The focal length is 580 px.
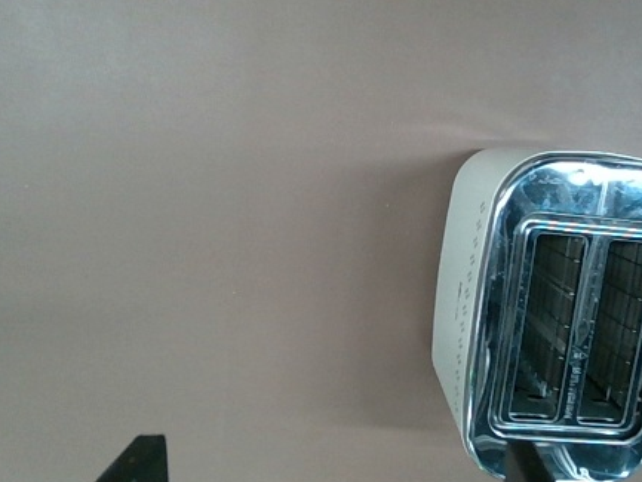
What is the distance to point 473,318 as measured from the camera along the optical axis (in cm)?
40.3

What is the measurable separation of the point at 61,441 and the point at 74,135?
12.31 inches

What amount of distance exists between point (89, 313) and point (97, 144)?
0.545ft

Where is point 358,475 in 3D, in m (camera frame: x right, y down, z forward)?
(0.041, 0.252, 0.614)

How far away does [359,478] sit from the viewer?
0.615m

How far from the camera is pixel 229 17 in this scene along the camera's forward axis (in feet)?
1.748

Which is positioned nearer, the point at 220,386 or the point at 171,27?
the point at 171,27

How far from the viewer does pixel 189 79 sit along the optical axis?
0.544 meters

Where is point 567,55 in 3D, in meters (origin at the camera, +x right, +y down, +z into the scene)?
(0.235, -0.178, 0.526)

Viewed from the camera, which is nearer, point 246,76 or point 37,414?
point 246,76

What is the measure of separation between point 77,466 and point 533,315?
1.606 ft

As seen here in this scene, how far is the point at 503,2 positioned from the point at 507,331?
12.40 inches

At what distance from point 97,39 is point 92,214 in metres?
0.161

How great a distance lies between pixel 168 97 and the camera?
54.8 cm

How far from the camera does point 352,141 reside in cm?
54.9

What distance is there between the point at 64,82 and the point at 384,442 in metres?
0.474

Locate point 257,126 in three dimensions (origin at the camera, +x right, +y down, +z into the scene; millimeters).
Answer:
(-59, -108, 550)

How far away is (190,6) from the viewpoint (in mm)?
533

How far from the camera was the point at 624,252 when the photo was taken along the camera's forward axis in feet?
1.366

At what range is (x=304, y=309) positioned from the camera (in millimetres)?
582

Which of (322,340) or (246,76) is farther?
(322,340)
